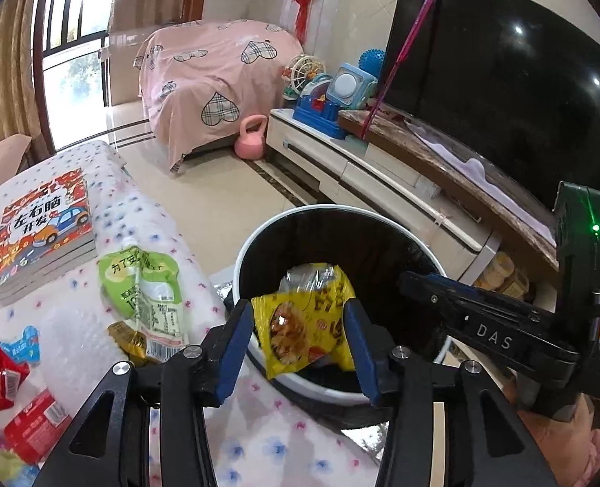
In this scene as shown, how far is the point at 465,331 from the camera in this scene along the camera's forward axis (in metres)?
0.099

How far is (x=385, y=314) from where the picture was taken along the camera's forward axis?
0.289 metres

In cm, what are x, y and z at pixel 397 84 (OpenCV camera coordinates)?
(40.1, -65.0, 82.4)

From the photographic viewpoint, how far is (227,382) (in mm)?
76

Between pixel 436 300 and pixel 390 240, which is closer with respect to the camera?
pixel 436 300

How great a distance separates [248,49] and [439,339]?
1459 mm

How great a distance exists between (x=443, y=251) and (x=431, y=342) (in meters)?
0.643

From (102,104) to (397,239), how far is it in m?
3.673

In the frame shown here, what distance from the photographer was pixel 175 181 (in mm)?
1125

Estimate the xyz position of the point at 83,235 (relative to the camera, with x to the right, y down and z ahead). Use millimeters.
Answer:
(-220, -7, 185)

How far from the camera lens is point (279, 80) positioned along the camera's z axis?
1131mm

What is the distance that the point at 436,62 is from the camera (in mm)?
659

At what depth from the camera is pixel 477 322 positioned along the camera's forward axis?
9.5 cm

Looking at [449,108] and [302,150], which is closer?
[449,108]

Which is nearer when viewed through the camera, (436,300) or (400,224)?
(436,300)

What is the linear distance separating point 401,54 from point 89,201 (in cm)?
93.7

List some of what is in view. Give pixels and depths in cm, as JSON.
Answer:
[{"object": "crumpled yellow snack wrapper", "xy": [304, 320], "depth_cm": 12.7}, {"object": "green pouch", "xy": [145, 291], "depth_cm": 16.7}, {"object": "white-rimmed bin", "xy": [267, 234], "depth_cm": 24.1}]

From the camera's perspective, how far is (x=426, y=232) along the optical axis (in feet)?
2.477
